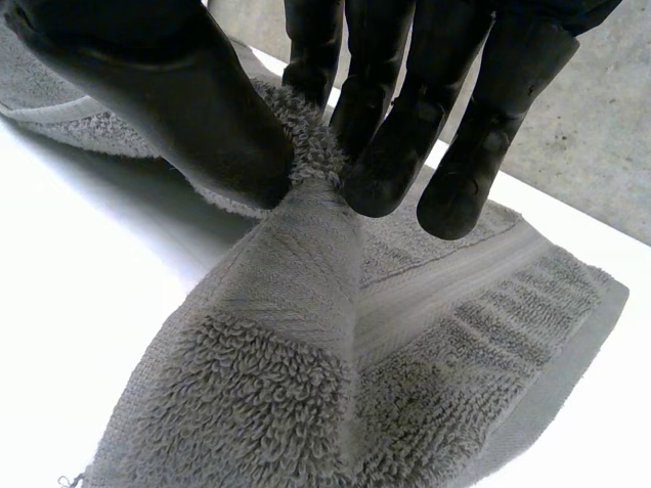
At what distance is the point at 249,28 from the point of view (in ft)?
2.778

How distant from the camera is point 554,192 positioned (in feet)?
1.906

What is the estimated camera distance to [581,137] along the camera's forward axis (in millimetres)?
547

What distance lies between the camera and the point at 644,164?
0.514 m

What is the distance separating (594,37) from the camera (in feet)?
1.682

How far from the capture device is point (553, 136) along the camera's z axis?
56.6 centimetres

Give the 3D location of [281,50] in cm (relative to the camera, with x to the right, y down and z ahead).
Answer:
(-8.8, -39.2, 80.9)

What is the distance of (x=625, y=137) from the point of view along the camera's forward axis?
0.519 m

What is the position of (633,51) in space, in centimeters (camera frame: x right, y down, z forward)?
(37.9, -23.7, 49.4)

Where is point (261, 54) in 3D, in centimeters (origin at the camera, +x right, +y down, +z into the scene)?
(-13.2, -39.0, 82.3)

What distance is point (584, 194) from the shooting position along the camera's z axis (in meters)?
0.560

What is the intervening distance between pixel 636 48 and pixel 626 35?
0.066 ft

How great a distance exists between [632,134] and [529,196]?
140 mm

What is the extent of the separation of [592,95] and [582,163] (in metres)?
0.088

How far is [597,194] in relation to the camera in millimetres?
552
